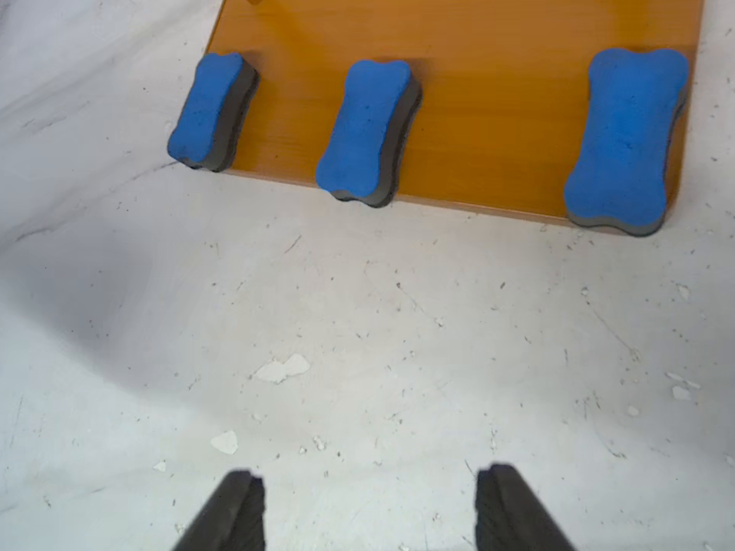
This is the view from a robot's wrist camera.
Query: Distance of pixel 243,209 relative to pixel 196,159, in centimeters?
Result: 4.1
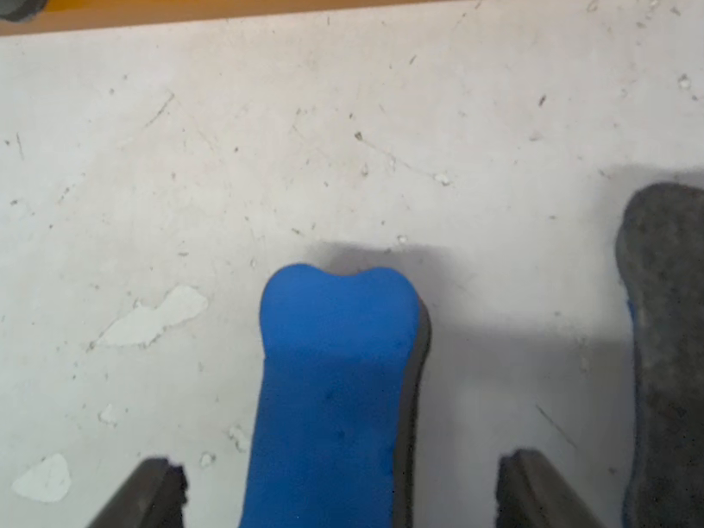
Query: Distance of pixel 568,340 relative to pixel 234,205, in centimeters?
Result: 9.8
